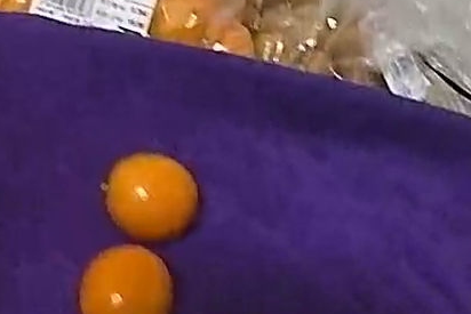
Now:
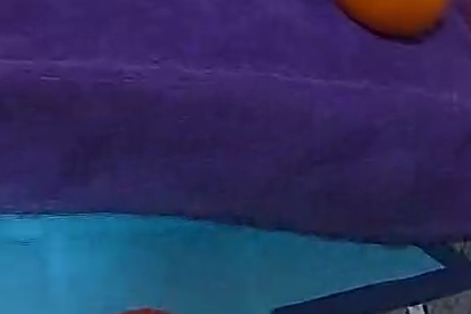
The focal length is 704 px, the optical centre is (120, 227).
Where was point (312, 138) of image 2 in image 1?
out of view
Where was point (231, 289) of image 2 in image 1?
out of view
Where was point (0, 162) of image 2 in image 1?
out of view
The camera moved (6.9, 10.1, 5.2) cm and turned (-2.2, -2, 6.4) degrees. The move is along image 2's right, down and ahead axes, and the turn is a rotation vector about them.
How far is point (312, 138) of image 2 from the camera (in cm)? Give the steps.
In image 1: out of view, so can't triangulate
Depth ≈ 14.8 cm
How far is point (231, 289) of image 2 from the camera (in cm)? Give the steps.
In image 1: out of view, so can't triangulate
Depth ≈ 15.6 cm
